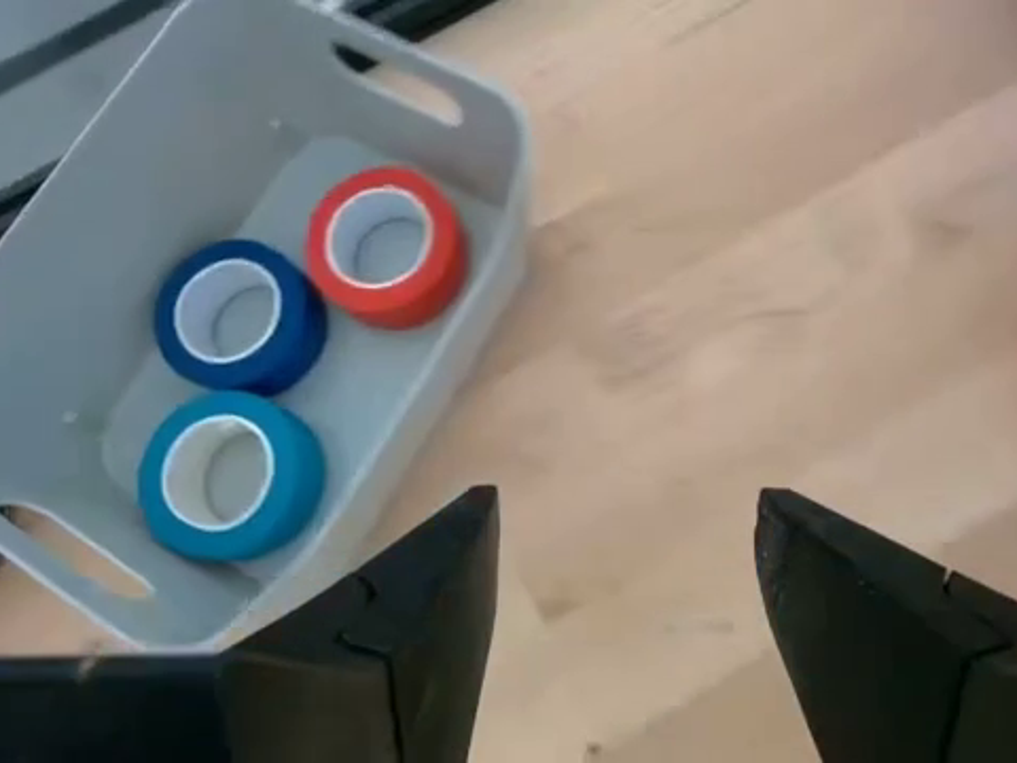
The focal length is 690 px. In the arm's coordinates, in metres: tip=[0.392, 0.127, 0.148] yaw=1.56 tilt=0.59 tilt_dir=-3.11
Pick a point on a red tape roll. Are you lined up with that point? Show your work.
Red tape roll: at (386, 193)
Going straight down, the gripper lands at: (598, 536)
Error right in the image ≈ -0.080 m
Error up in the image ≈ 0.129 m
Image right, in the arm's axes = (cos(yaw), sin(yaw)) = (cos(1.56), sin(1.56)) = (0.011, 1.000)
Image up, in the arm's axes = (-sin(yaw), cos(yaw)) = (-1.000, 0.011)
Move = error right × image right + error up × image up = -0.080 × (0.011, 1.000) + 0.129 × (-1.000, 0.011) = (-0.130, -0.079) m
Target = tip + move = (0.392, 0.127) + (-0.130, -0.079) = (0.262, 0.048) m
Length of the move = √((-0.130)² + (-0.079)²) = 0.152 m
Lined up (within 0.02 m)? 0.152 ≥ 0.02, so no
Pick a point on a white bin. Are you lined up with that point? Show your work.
White bin: at (240, 119)
Going straight down, the gripper lands at: (598, 536)
Error right in the image ≈ -0.142 m
Error up in the image ≈ 0.163 m
Image right, in the arm's axes = (cos(yaw), sin(yaw)) = (cos(1.56), sin(1.56)) = (0.011, 1.000)
Image up, in the arm's axes = (-sin(yaw), cos(yaw)) = (-1.000, 0.011)
Move = error right × image right + error up × image up = -0.142 × (0.011, 1.000) + 0.163 × (-1.000, 0.011) = (-0.165, -0.140) m
Target = tip + move = (0.392, 0.127) + (-0.165, -0.140) = (0.227, -0.013) m
Length of the move = √((-0.165)² + (-0.140)²) = 0.216 m
Lined up (within 0.02 m)? 0.216 ≥ 0.02, so no
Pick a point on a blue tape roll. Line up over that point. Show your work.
Blue tape roll: at (221, 416)
Going straight down, the gripper lands at: (598, 536)
Error right in the image ≈ -0.138 m
Error up in the image ≈ 0.044 m
Image right, in the arm's axes = (cos(yaw), sin(yaw)) = (cos(1.56), sin(1.56)) = (0.011, 1.000)
Image up, in the arm's axes = (-sin(yaw), cos(yaw)) = (-1.000, 0.011)
Move = error right × image right + error up × image up = -0.138 × (0.011, 1.000) + 0.044 × (-1.000, 0.011) = (-0.046, -0.138) m
Target = tip + move = (0.392, 0.127) + (-0.046, -0.138) = (0.346, -0.011) m
Length of the move = √((-0.046)² + (-0.138)²) = 0.145 m
Lined up already (within 0.02 m)? 0.145 ≥ 0.02, so no
